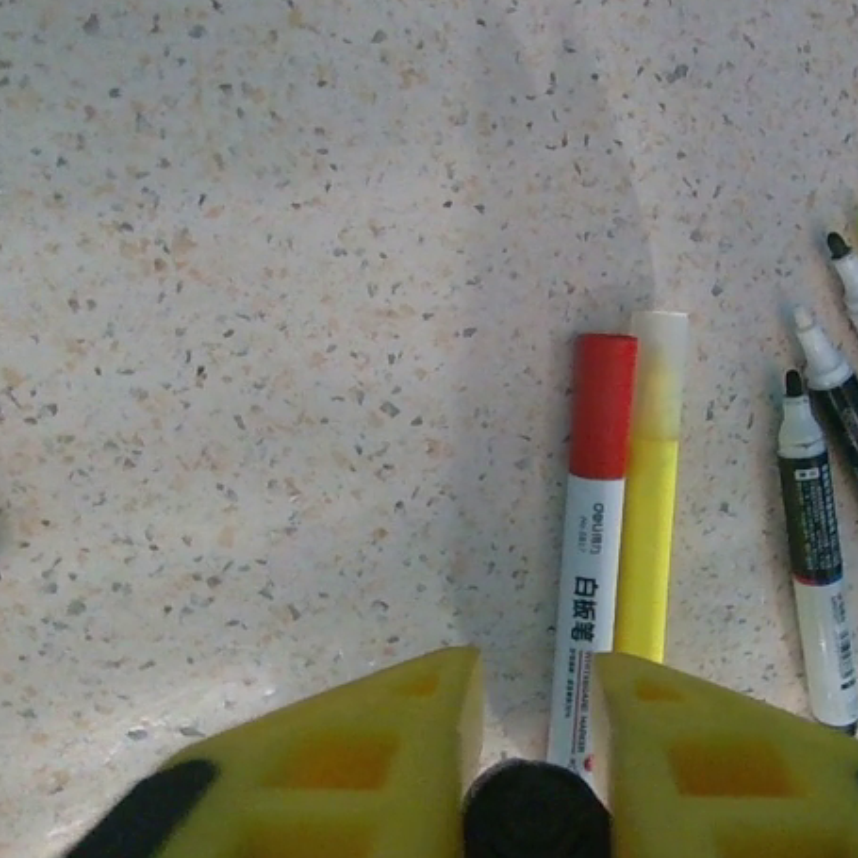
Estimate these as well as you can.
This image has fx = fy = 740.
Horizontally, the capped yellow pen at 651,496 is offset from the gripper to the right.
The lateral correction needed for the red-capped white pen at 587,534 is to the right.
To bring the fingertips to the black pen cap at 534,821, the gripper must move 0.0 centimeters to the right, 0.2 centimeters down and 1.7 centimeters back.
